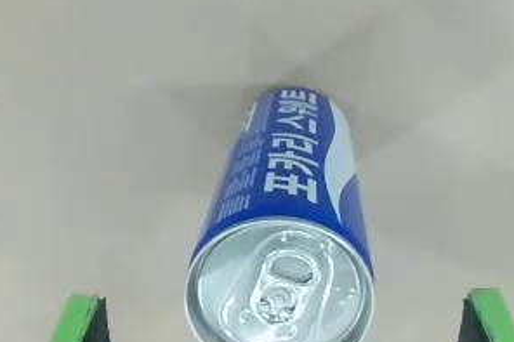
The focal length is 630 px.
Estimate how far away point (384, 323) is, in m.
0.31
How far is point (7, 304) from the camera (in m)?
0.34
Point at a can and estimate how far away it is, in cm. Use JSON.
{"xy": [280, 280], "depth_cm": 16.2}
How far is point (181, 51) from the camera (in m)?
0.28
